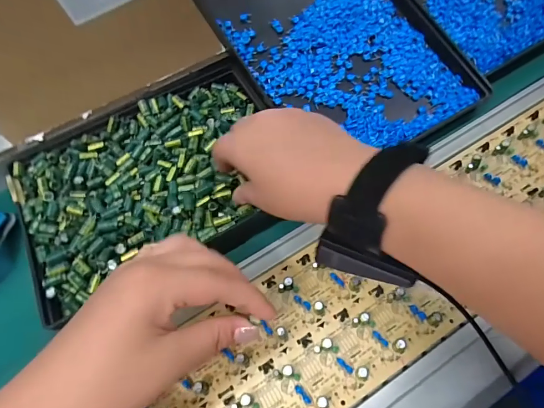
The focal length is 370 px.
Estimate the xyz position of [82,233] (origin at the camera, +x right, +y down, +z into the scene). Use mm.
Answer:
(-148, 23, 303)

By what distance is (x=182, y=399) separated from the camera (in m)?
0.280

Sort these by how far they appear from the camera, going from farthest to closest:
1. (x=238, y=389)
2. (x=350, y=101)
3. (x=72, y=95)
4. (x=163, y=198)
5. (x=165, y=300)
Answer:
(x=72, y=95) → (x=350, y=101) → (x=163, y=198) → (x=238, y=389) → (x=165, y=300)

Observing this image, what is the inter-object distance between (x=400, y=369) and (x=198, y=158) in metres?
0.240

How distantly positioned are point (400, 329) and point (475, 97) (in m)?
0.231

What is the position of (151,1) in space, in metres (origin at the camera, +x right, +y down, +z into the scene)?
(-0.181, -0.306, 0.575)

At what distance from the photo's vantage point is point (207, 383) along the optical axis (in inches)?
11.16

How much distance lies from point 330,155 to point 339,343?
0.150 metres

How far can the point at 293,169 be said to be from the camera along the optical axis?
0.229 m

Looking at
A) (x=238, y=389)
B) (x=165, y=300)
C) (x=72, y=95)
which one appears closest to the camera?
(x=165, y=300)

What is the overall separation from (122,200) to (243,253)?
11.3 centimetres

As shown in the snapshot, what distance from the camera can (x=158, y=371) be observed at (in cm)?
19.1

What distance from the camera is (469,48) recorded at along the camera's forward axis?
0.375 meters

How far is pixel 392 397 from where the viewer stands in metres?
0.256

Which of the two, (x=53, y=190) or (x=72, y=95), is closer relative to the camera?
(x=53, y=190)

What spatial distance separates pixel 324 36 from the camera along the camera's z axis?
1.227ft

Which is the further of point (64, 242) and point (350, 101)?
point (350, 101)

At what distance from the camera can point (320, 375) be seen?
10.85 inches

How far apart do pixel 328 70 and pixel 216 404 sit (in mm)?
311

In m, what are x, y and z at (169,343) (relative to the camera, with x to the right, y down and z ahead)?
(-0.052, 0.072, 0.196)

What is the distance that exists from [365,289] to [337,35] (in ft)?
0.836

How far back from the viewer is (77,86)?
0.551 metres

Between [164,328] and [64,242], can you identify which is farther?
[64,242]
